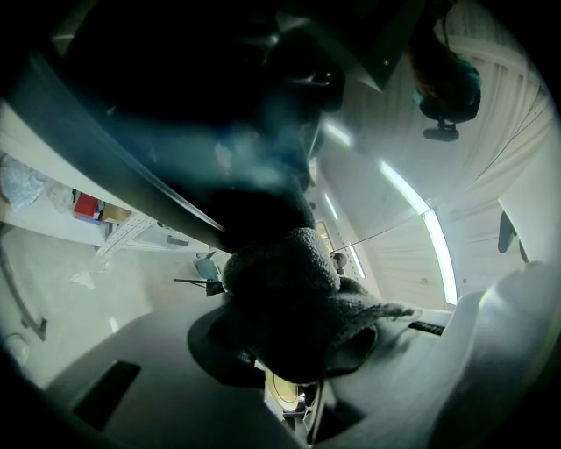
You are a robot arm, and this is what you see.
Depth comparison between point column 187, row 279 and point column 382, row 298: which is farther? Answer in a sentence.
Of the two, point column 187, row 279 and point column 382, row 298, the farther is point column 382, row 298.
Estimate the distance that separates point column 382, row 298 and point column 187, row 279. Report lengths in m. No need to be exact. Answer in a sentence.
The Euclidean distance from point column 382, row 298 to point column 187, row 279 measures 3.9 m.
